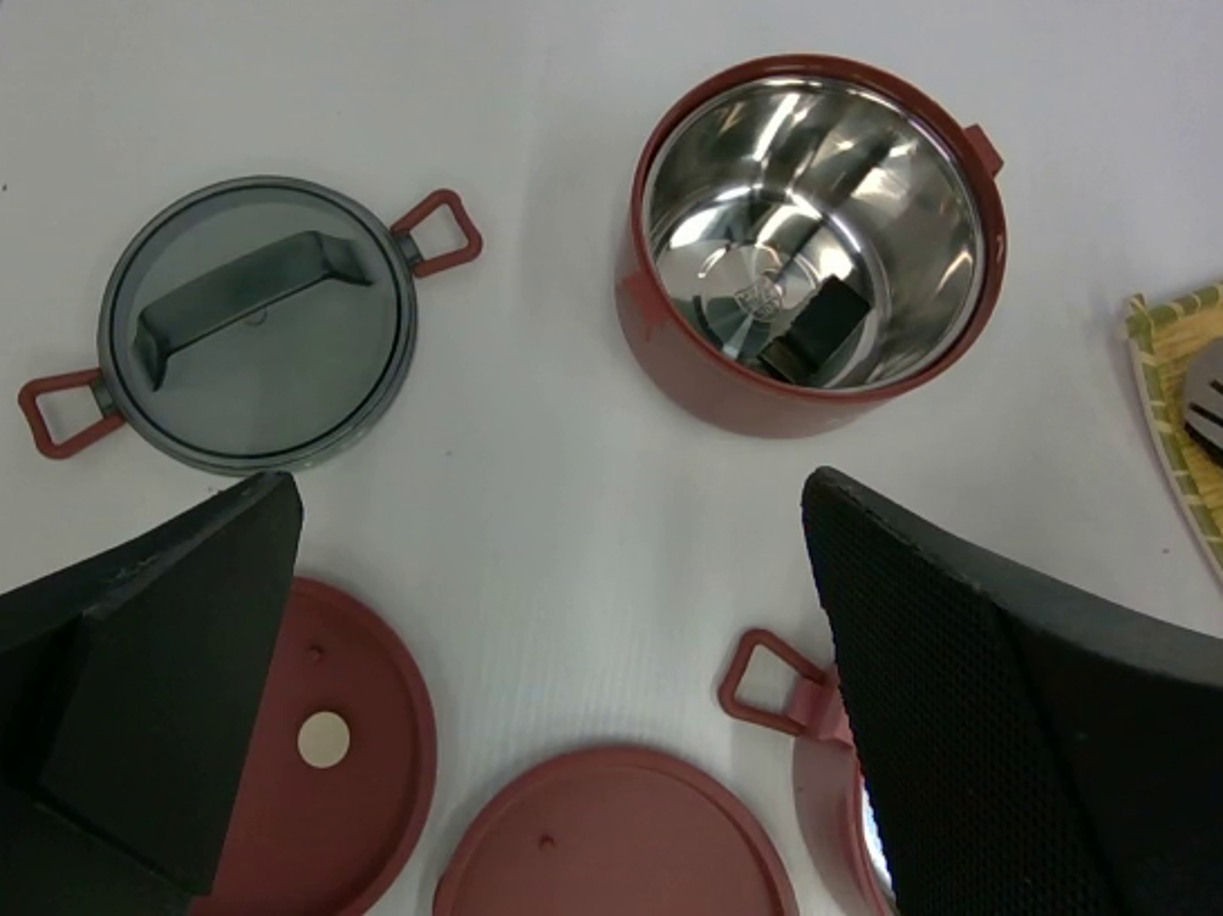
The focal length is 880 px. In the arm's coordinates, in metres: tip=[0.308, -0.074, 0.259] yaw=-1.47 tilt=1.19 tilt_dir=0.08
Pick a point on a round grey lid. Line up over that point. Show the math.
Round grey lid: pixel (260, 310)
Where the gripper would land: (518, 598)
Error right in the picture ≈ -0.119 m
Error up in the picture ≈ 0.125 m
Picture right, in the arm's axes = (cos(yaw), sin(yaw)) = (cos(-1.47), sin(-1.47)) = (0.101, -0.995)
Picture up, in the arm's axes = (-sin(yaw), cos(yaw)) = (0.995, 0.101)
Move = error right × picture right + error up × picture up = -0.119 × (0.101, -0.995) + 0.125 × (0.995, 0.101) = (0.112, 0.131) m
Target = tip + move = (0.308, -0.074) + (0.112, 0.131) = (0.420, 0.057) m
Distance to move = √(0.112² + 0.131²) = 0.172 m
Lined up before the move (within 0.02 m)? 0.172 ≥ 0.02, so no
